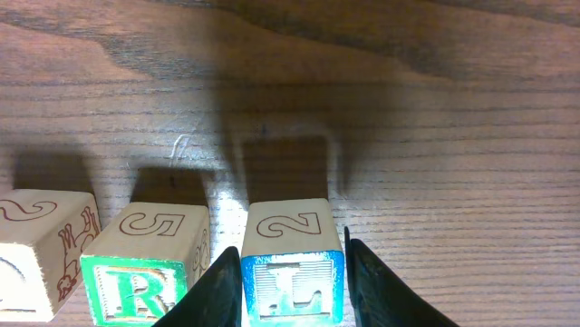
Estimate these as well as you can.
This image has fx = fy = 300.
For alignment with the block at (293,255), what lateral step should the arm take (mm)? 2 mm to the right
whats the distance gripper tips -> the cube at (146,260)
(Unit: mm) around 42 mm
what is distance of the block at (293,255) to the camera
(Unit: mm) around 83 mm
